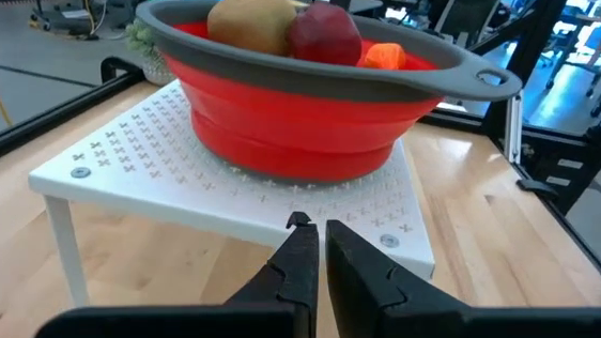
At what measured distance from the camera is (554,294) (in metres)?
0.368

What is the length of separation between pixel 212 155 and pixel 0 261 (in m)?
0.229

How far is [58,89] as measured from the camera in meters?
2.703

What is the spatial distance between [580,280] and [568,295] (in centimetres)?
3.9

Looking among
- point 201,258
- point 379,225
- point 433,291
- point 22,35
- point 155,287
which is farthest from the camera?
point 22,35

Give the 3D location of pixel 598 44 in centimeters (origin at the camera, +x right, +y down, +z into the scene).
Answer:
(369.3, -154.7, 442.0)

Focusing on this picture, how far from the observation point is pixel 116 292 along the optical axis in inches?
11.10

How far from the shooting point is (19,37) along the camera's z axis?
368.7 centimetres

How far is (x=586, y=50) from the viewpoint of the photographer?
4.499m

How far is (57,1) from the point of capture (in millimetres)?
4487

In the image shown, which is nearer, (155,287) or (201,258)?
(155,287)

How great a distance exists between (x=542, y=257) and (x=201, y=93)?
1.443ft

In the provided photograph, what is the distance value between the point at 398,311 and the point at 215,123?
0.161 metres

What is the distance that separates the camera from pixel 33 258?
0.296 metres

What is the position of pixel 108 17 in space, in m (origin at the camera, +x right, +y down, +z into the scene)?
(-2.557, -2.015, 4.491)

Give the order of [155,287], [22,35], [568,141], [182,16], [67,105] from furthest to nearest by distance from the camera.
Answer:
1. [22,35]
2. [568,141]
3. [67,105]
4. [155,287]
5. [182,16]

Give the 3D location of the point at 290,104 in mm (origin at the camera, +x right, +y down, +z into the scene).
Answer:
(-5, -29, 155)

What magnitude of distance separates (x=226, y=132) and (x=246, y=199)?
0.040 meters

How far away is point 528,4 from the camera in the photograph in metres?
0.640

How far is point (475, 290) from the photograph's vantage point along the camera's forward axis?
1.160 ft

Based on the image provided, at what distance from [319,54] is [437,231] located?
305mm

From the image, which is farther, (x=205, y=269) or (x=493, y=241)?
(x=493, y=241)

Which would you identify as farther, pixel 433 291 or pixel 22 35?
pixel 22 35
